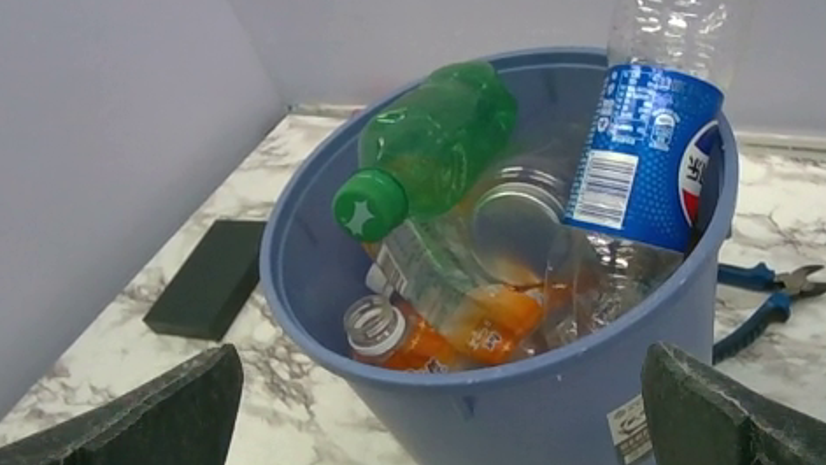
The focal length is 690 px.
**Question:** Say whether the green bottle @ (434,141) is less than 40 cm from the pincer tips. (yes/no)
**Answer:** Yes.

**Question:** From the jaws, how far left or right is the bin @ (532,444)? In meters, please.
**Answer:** Right 0.038 m.

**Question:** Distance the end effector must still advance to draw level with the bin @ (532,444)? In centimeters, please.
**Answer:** 6.4 cm.

